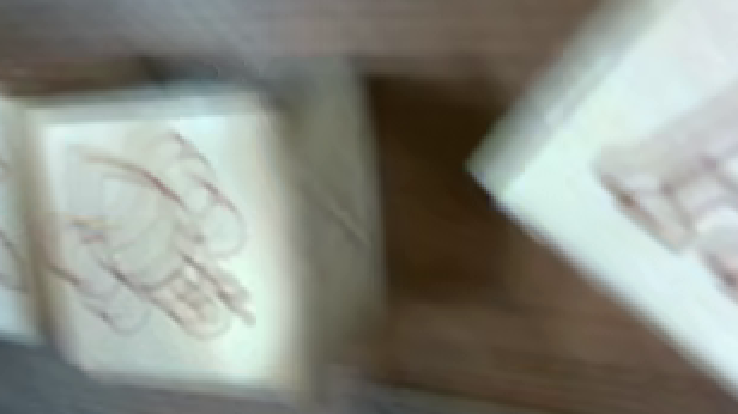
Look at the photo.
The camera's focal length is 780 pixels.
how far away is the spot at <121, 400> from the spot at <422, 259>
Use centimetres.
5.8 centimetres

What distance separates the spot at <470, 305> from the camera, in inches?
4.0 inches

